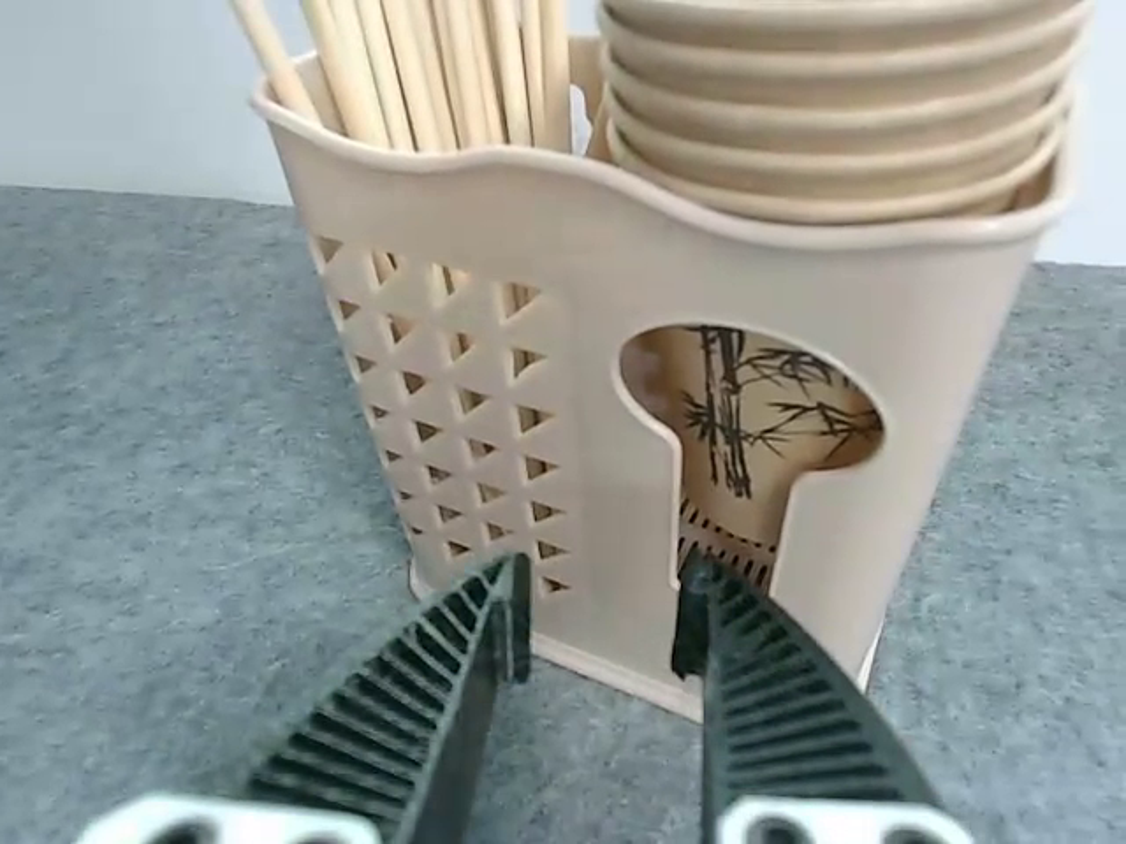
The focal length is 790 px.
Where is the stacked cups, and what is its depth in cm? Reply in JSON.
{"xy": [836, 106], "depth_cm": 10.4}
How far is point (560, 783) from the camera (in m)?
0.211
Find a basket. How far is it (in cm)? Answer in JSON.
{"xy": [530, 299], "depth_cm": 15.5}
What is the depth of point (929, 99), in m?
0.102
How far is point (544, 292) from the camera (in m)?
0.148
